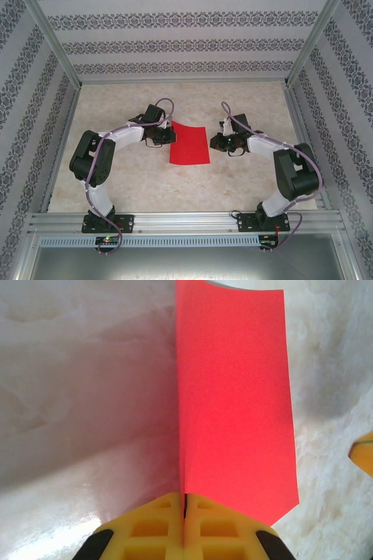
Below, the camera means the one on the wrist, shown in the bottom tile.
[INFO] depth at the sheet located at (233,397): 0.164 m
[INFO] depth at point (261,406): 0.182 m
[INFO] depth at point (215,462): 0.162 m
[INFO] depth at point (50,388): 0.102 m
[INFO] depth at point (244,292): 0.158 m
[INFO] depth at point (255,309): 0.165 m
